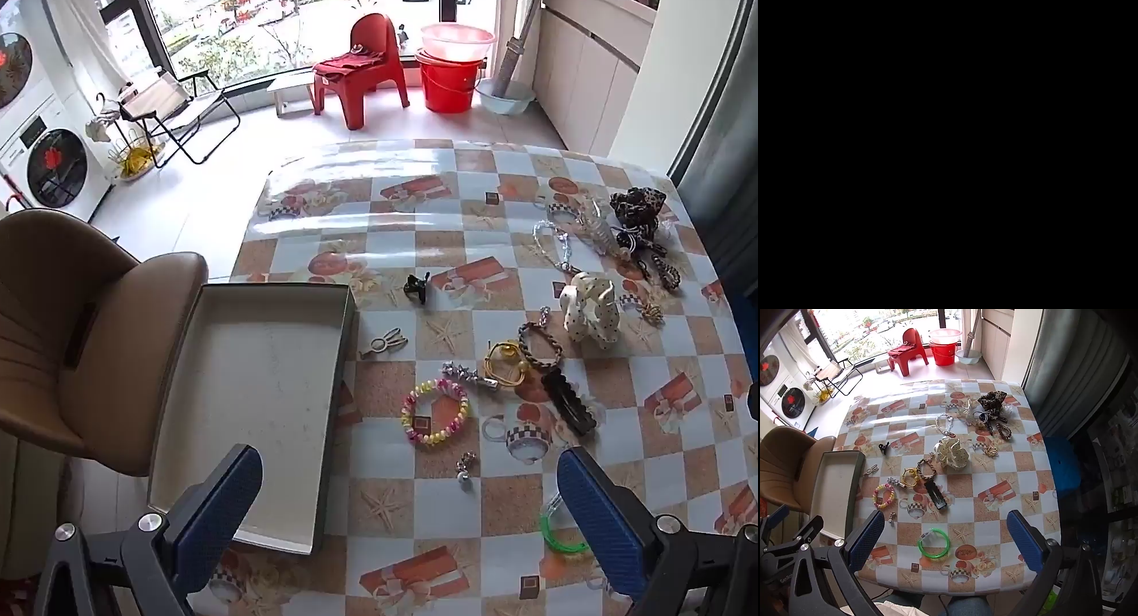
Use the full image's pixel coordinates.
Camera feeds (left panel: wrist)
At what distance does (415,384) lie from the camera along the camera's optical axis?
0.367 meters

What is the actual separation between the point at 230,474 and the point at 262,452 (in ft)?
0.939

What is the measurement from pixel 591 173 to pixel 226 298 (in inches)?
24.35

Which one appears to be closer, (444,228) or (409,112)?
(444,228)

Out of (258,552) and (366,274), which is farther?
(366,274)

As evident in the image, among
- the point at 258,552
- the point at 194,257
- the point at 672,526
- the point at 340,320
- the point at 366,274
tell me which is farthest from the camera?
the point at 194,257

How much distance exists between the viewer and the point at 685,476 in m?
0.260

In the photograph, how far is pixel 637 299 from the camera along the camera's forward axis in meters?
0.388

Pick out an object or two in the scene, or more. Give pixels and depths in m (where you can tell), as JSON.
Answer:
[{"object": "pastel bead bracelet", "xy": [436, 413]}, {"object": "black hair clip", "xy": [569, 402], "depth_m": 0.332}, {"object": "silver rabbit pin", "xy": [384, 345], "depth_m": 0.393}, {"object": "green bangle", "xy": [561, 533]}, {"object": "empty grey box", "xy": [266, 407], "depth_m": 0.368}, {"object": "brown chair", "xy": [55, 328]}]

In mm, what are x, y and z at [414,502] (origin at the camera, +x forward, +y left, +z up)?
(305, -32, -188)

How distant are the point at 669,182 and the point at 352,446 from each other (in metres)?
0.746

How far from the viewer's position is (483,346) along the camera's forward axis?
381 mm

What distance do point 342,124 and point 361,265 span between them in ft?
5.078

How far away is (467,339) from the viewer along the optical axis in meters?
0.388

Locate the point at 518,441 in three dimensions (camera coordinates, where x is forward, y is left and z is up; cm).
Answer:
(32.1, -14.2, -13.4)

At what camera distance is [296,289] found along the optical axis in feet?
1.367

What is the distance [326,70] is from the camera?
4.693 feet

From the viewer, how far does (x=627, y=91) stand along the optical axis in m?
0.751
